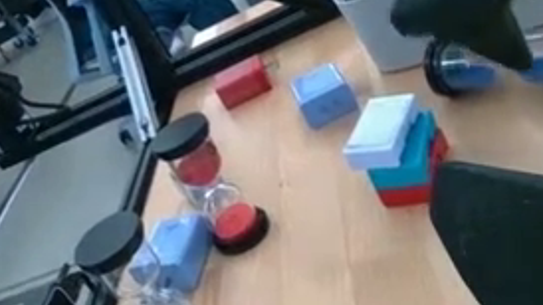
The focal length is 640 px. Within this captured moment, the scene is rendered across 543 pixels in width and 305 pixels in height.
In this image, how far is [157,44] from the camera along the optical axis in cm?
78.7

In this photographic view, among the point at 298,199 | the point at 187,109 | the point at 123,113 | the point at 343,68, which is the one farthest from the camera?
the point at 123,113

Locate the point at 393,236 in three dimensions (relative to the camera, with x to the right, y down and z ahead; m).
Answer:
(0.073, 0.051, 0.433)

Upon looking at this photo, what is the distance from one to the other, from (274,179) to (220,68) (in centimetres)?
29.8

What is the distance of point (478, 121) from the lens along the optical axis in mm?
490

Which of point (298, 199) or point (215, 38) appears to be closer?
point (298, 199)

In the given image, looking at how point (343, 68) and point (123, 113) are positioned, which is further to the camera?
point (123, 113)

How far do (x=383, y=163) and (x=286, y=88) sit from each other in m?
0.263

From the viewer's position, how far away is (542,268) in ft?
0.301

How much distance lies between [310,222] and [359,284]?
0.078 metres

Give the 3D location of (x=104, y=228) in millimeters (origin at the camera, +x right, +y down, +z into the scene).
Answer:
(-104, 47, 393)

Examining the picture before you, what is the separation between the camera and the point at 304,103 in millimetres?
576

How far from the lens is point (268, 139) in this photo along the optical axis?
610 mm

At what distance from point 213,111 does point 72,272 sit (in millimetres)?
289

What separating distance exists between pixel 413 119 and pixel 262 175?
0.150 meters

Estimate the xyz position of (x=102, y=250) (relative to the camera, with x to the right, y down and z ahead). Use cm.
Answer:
(-10.0, 5.8, 37.5)

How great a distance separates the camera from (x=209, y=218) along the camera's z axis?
0.504 m

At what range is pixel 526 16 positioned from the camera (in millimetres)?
550

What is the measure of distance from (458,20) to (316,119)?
0.218 m

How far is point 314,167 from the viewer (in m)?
0.536

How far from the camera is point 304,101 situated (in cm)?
57.5

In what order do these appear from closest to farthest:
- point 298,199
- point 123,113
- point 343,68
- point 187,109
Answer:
point 298,199 → point 343,68 → point 187,109 → point 123,113
